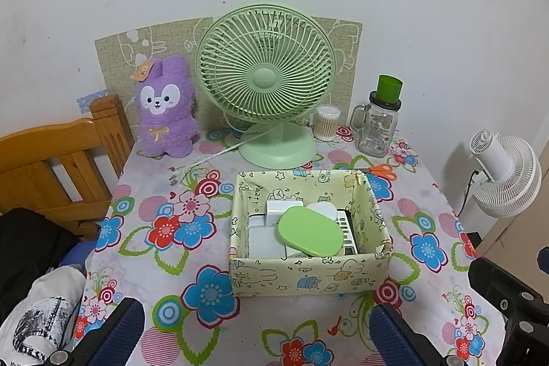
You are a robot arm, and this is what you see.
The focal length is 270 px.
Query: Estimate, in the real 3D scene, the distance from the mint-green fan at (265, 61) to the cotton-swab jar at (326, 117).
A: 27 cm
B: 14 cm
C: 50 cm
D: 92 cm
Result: A: 27 cm
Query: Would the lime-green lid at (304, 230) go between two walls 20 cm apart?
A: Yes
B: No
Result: A: Yes
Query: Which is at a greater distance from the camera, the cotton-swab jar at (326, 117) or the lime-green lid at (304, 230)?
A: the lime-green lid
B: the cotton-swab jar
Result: B: the cotton-swab jar
